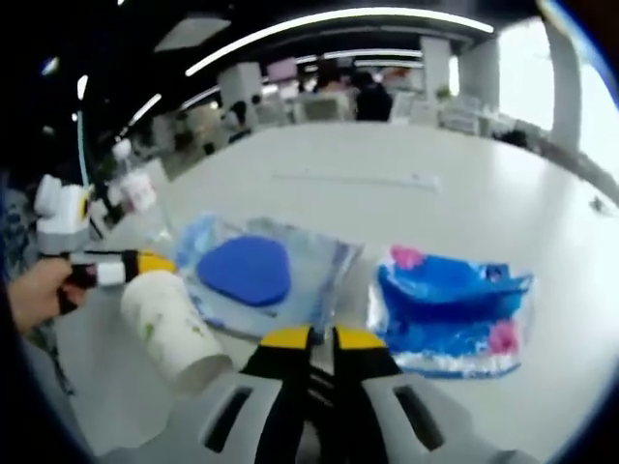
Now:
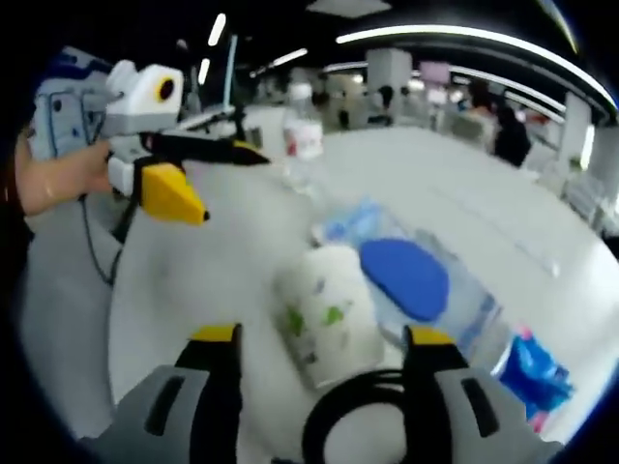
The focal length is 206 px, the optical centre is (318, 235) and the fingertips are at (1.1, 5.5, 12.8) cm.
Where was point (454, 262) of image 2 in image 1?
[291, 233]
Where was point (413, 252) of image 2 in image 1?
[247, 244]
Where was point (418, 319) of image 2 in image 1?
[262, 305]
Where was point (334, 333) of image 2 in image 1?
[153, 344]
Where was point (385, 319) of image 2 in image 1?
[226, 319]
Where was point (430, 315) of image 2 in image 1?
[273, 295]
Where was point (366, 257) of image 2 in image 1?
[202, 270]
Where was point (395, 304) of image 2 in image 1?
[236, 302]
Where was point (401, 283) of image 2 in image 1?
[237, 278]
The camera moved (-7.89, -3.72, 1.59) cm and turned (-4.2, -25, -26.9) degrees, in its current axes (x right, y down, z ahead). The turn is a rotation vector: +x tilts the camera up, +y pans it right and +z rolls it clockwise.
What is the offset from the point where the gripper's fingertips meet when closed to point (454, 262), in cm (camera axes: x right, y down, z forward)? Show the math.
In image 1: (291, 233)
Lens distortion: too large to triangulate
Depth by eye ≈ 18.8 cm
Right of the camera ≈ 14.8 cm
Down from the camera ≈ 2.9 cm
From the fingertips = (right, down, depth) - fingertips = (14.8, 2.9, 18.8) - (1.1, 5.5, 12.8) = (13.7, -2.6, 6.0) cm
Between the fingers? no
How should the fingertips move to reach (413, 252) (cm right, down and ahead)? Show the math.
In image 1: (247, 244)
Lens distortion: too large to triangulate
Depth by eye ≈ 20.2 cm
Right of the camera ≈ 10.1 cm
Down from the camera ≈ 1.8 cm
From the fingertips = (right, down, depth) - fingertips = (10.1, 1.8, 20.2) - (1.1, 5.5, 12.8) = (9.0, -3.7, 7.4) cm
Between the fingers? no
